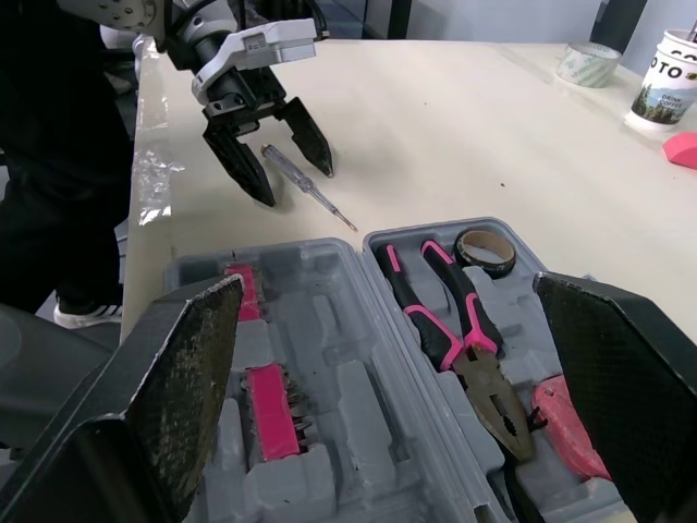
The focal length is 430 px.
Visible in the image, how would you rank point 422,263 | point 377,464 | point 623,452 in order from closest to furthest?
point 623,452 → point 377,464 → point 422,263

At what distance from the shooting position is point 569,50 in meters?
0.631

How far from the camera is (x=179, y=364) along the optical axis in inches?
2.60

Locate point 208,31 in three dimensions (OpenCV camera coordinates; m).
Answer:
(-0.099, -0.164, 0.304)

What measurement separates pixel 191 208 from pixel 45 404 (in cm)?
18.8

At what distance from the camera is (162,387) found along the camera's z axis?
6.1 centimetres

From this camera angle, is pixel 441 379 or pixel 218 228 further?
pixel 218 228

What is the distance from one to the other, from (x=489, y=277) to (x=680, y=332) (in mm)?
231

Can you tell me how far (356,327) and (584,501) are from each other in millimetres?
139

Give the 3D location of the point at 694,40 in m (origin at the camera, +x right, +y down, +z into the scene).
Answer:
(0.399, -0.250, 0.482)

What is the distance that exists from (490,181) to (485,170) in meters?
0.019

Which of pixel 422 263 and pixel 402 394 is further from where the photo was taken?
pixel 422 263

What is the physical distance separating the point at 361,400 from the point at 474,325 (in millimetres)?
82

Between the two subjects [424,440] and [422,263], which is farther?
[422,263]

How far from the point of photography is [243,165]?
1.093 feet

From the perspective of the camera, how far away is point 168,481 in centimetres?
6.2

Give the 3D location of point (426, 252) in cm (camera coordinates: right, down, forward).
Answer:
(5.6, -0.5, 29.9)

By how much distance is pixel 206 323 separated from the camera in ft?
0.254

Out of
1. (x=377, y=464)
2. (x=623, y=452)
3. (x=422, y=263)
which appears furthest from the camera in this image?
(x=422, y=263)

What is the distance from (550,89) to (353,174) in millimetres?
422

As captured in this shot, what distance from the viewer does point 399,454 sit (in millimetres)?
202

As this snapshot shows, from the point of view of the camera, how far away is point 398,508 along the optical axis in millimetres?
183

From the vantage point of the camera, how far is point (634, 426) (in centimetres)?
6.7
